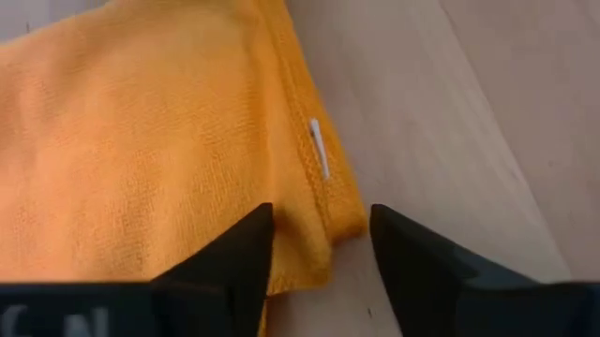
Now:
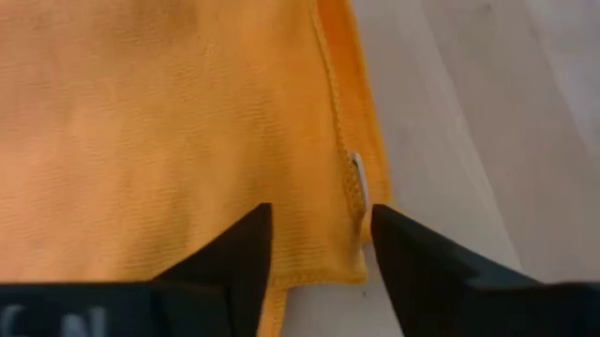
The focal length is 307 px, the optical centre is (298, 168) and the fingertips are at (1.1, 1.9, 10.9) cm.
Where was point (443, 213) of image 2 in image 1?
[461, 212]
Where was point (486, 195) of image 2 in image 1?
[516, 188]
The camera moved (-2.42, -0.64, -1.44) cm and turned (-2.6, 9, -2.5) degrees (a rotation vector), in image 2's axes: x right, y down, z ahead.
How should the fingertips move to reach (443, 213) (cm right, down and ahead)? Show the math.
In image 1: (461, 212)
Lens distortion: small
Corrected for the turn = (461, 212) rotated by (2.6, -9, 2.5) degrees = (401, 201)
Disparity in x = 401 - 443 = -42 px
Pixels from centre = 401 - 298 = 103 px
Depth = (focal length * move right - pixels from centre * move ahead) / disparity = (307 * (-2.42) - 103 * (-1.44)) / (-42) = (-742.94 - (-148.32)) / (-42) = -594.62 / (-42) = 14.2 cm
Right of the camera = (x - centre x) * depth / focal length = (443 - 298) * 14.2 / 307 = 6.7 cm
Down from the camera = (y - centre y) * depth / focal length = (213 - 168) * 14.2 / 307 = 2.1 cm
From the fingertips = (right, down, depth) - fingertips = (6.7, 2.1, 14.2) - (1.1, 1.9, 10.9) = (5.6, 0.2, 3.3) cm
Between the fingers? no
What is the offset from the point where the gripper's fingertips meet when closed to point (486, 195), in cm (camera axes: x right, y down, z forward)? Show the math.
In image 1: (516, 188)
Lens distortion: small
Corrected for the turn = (516, 188) rotated by (2.6, -9, 2.5) degrees = (449, 180)
Disparity in x = 449 - 486 = -37 px
Pixels from centre = 449 - 298 = 151 px
Depth = (focal length * move right - pixels from centre * move ahead) / disparity = (307 * (-2.42) - 151 * (-1.44)) / (-37) = (-742.94 - (-217.44)) / (-37) = -525.5 / (-37) = 14.2 cm
Right of the camera = (x - centre x) * depth / focal length = (486 - 298) * 14.2 / 307 = 8.7 cm
Down from the camera = (y - centre y) * depth / focal length = (195 - 168) * 14.2 / 307 = 1.2 cm
From the fingertips = (right, down, depth) - fingertips = (8.7, 1.2, 14.2) - (1.1, 1.9, 10.9) = (7.6, -0.7, 3.3) cm
Between the fingers? no
